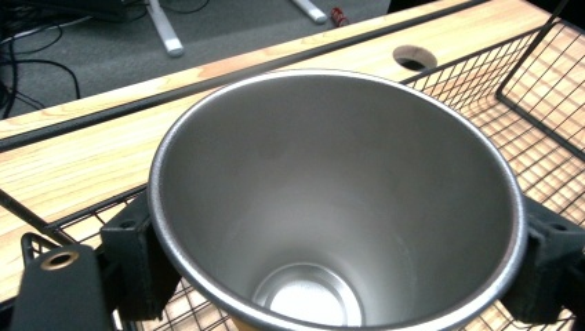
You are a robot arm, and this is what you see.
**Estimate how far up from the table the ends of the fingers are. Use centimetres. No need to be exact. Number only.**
10

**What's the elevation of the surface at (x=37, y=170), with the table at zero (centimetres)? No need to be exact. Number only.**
0

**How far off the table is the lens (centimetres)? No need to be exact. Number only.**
19

